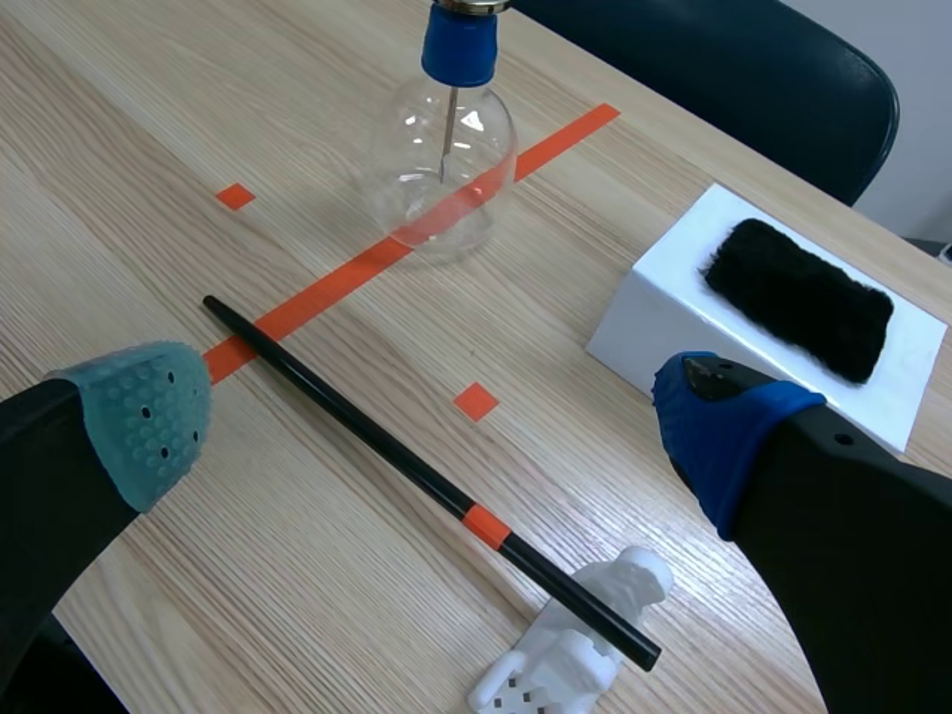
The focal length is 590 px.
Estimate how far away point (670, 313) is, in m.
0.301
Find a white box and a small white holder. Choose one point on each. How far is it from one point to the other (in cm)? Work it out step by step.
White box: pixel (665, 313), depth ≈ 30.2 cm
Small white holder: pixel (560, 668), depth ≈ 22.4 cm
Offset in the image plane ≈ 15.7 cm
Depth offset = 30.2 - 22.4 = 7.8 cm
Straight-line distance = √(offset in the image plane² + depth offset²) = √(15.7² + 7.8²) = 17.5 cm
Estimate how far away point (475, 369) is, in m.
0.341
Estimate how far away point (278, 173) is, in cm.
40.4
